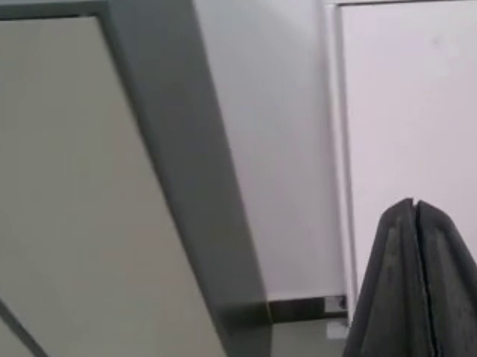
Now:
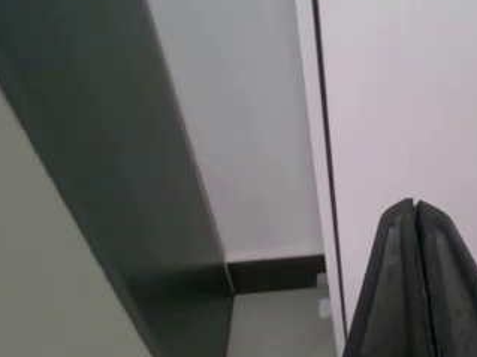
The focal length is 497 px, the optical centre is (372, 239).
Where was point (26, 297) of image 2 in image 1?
[168, 345]
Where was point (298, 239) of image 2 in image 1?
[318, 284]
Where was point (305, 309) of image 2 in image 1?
[321, 334]
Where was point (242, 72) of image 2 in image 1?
[289, 179]
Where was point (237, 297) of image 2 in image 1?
[274, 326]
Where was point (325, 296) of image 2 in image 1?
[335, 322]
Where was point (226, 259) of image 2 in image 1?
[267, 298]
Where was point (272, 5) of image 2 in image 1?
[312, 140]
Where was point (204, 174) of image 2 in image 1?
[256, 241]
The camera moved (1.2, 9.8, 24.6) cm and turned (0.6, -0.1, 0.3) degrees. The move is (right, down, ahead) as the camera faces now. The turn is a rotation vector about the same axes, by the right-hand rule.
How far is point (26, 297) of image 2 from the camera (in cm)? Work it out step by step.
In image 1: (168, 345)
Lens distortion: small
With the camera's turn undone = (168, 345) rotated by (-0.6, 0.1, -0.3) degrees = (169, 351)
Disparity in x = 169 - 26 = 143 px
Pixels from centre = 169 - 372 = -203 px
Depth = (focal length · move right - pixels from centre · move ahead) / disparity = (497 · 1.2 - (-203) · 24.6) / 143 = (596.4 - (-4993.8)) / 143 = 5590.2 / 143 = 39.1 cm
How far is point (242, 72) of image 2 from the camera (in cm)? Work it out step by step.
In image 1: (289, 179)
Lens distortion: small
With the camera's turn undone = (289, 179) rotated by (-0.6, 0.1, -0.3) degrees = (290, 185)
Disparity in y = 185 - 72 = 113 px
Pixels from centre = 185 - 239 = -54 px
Depth = (focal length · move down - pixels from centre · move ahead) / disparity = (497 · 9.8 - (-54) · 24.6) / 113 = (4870.6 - (-1328.4)) / 113 = 6199 / 113 = 54.9 cm
